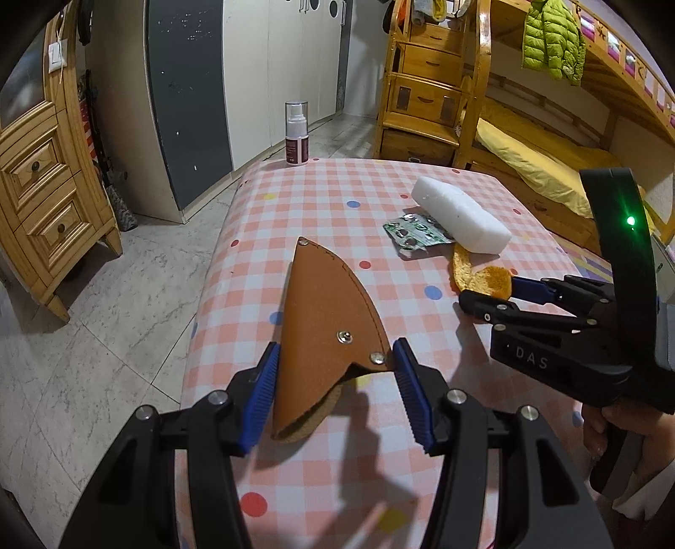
From where the picture was taken, the spray bottle seen at column 296, row 133 is about 31.5 cm away.
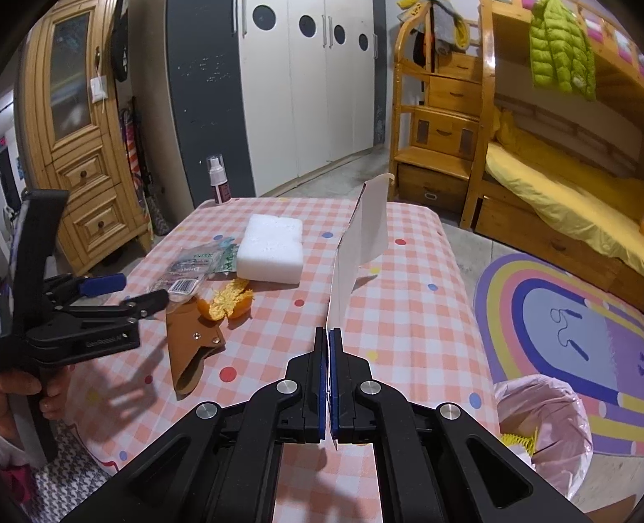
From where the picture was taken, the brown leather sheath seen at column 191, row 348 is about 18.6 cm away.
